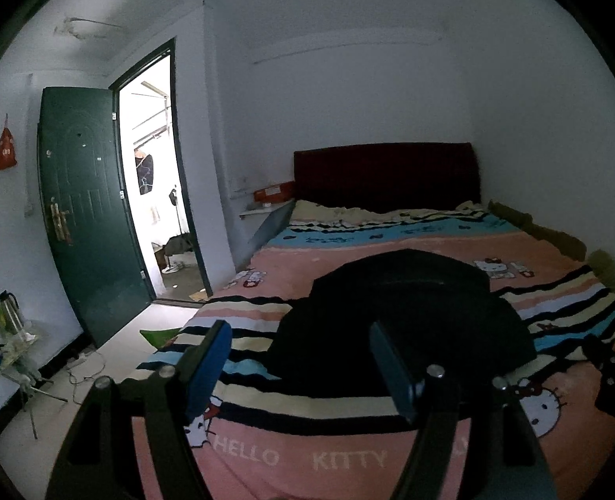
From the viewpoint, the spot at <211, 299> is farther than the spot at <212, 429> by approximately fifty centimetres.
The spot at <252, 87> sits one hundred seventy-three centimetres from the camera.
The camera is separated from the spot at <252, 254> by one hundred seventy-three centimetres.
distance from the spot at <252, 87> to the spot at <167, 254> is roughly one hundred ninety-nine centimetres
